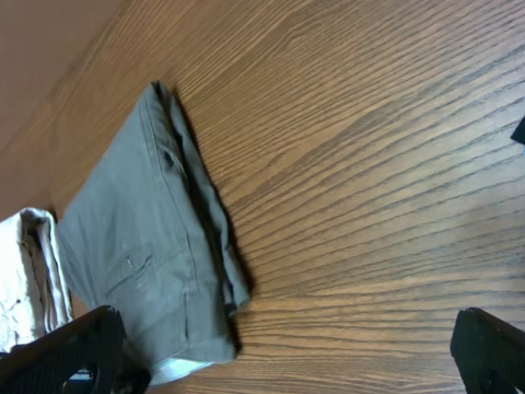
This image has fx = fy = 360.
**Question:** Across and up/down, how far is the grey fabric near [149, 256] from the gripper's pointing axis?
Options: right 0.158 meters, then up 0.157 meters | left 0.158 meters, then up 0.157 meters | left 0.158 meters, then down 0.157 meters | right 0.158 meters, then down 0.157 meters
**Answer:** left 0.158 meters, then down 0.157 meters

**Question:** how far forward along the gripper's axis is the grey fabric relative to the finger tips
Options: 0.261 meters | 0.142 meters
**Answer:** 0.261 meters

